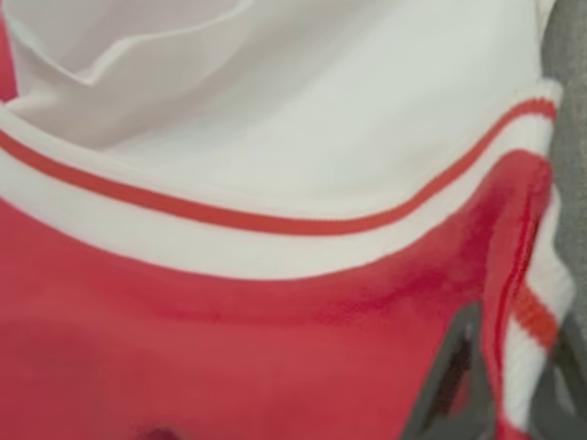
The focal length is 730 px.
Operator: Please report the distance between the lens and the spot at pixel (26, 266). In m, please. Format: JSON
Robot: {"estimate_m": 0.168}
Operator: As seen in the photo, which lies farther from the camera: the spot at pixel (409, 253) or the spot at pixel (326, 75)? Format: JSON
Robot: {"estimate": "spot at pixel (326, 75)"}
Operator: Depth estimate for the spot at pixel (336, 92), please. In m, please. Format: JSON
Robot: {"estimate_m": 0.158}
Operator: Estimate the camera's range to the spot at pixel (586, 37). In m, please. Format: JSON
Robot: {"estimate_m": 0.162}
Operator: Who's farther from the camera here, the spot at pixel (265, 60) or the spot at pixel (335, 312)? Format: JSON
Robot: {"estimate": "spot at pixel (265, 60)"}
Operator: Determine the distance from the spot at pixel (336, 92) to the spot at pixel (326, 75). In m, please. Format: JSON
Robot: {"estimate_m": 0.006}
Operator: How far is the spot at pixel (335, 312) away from the spot at pixel (409, 253)? In m, please. Format: JSON
Robot: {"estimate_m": 0.018}
